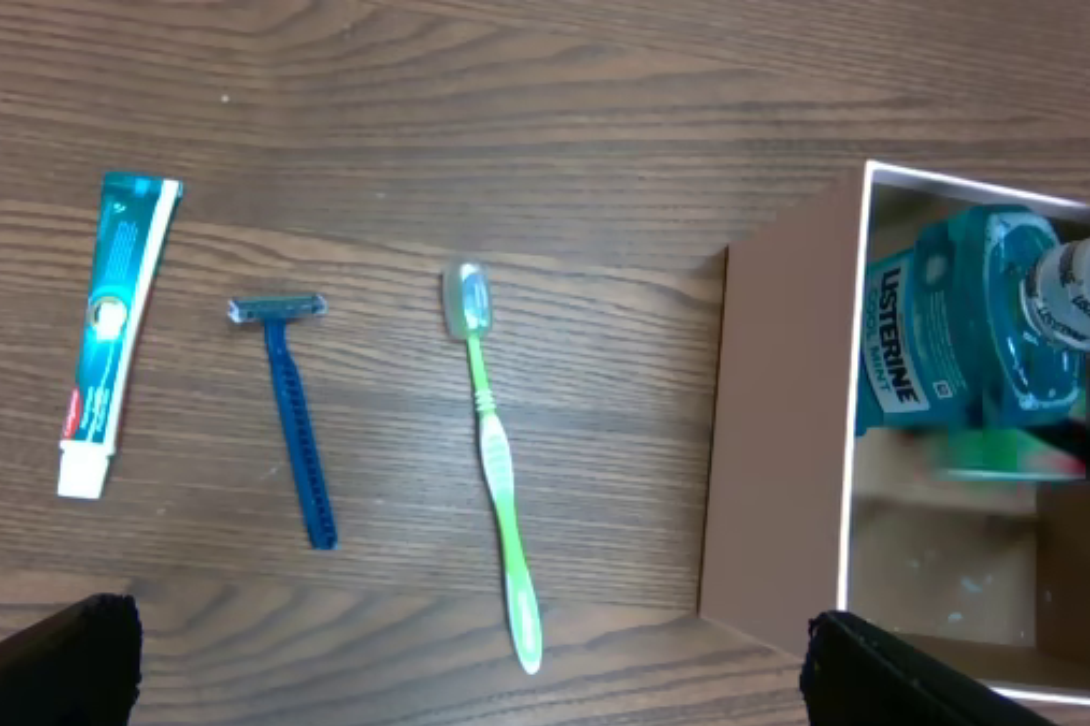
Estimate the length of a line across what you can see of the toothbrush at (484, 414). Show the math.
Actual size ≈ 18.6 cm
Opposite edges: (460, 262), (525, 671)
Size in pixels = √((525 − 460)² + (671 − 262)²) = 414 px
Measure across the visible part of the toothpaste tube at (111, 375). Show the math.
Actual size ≈ 14.3 cm
Opposite edges: (91, 498), (144, 176)
Size in pixels = √((144 − 91)² + (498 − 176)²) = 326 px
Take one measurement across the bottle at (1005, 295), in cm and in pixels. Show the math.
Actual size ≈ 7.3 cm
Opposite edges: (1005, 207), (1005, 426)
Size in pixels = 426 − 207 = 219 px
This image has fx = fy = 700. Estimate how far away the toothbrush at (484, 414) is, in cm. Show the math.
Distance = focal length × actual size ÷ size in pixels = 700 × 18.6 ÷ 414 = 31.4 cm
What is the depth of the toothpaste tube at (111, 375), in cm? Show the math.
Distance = focal length × actual size ÷ size in pixels = 700 × 14.3 ÷ 326 = 30.7 cm
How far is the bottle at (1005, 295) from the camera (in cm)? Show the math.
Distance = focal length × actual size ÷ size in pixels = 700 × 7.3 ÷ 219 = 23.3 cm
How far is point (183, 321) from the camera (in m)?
0.31
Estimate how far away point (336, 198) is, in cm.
33.0
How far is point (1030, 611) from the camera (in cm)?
35.6
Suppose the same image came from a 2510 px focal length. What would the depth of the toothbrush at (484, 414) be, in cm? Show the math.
Distance = focal length × actual size ÷ size in pixels = 2510 × 18.6 ÷ 414 = 112.8 cm
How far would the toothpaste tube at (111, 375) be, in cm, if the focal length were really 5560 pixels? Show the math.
Distance = focal length × actual size ÷ size in pixels = 5560 × 14.3 ÷ 326 = 243.9 cm
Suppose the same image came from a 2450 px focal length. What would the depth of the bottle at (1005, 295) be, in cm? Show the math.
Distance = focal length × actual size ÷ size in pixels = 2450 × 7.3 ÷ 219 = 81.7 cm
